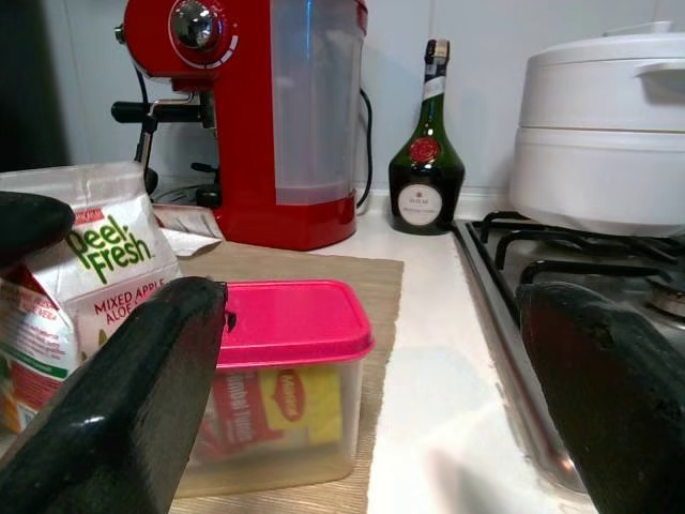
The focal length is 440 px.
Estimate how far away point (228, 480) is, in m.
0.17
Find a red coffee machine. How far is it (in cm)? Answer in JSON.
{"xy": [272, 66], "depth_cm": 43.6}
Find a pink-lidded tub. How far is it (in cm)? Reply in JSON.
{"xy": [279, 425], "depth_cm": 16.5}
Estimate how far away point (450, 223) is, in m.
0.57
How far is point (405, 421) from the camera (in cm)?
21.5
